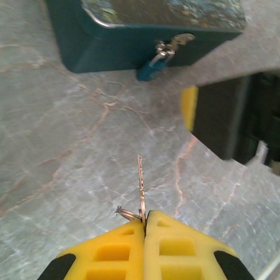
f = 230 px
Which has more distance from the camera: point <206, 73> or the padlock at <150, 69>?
point <206, 73>
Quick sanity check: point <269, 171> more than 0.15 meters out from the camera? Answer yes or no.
yes
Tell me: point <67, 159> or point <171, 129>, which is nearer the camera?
point <67, 159>
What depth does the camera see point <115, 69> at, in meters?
0.226
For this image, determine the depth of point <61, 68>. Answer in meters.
0.201
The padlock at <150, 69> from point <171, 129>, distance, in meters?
0.068
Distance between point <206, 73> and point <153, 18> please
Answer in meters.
0.153
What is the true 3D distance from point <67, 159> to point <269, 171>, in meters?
0.282
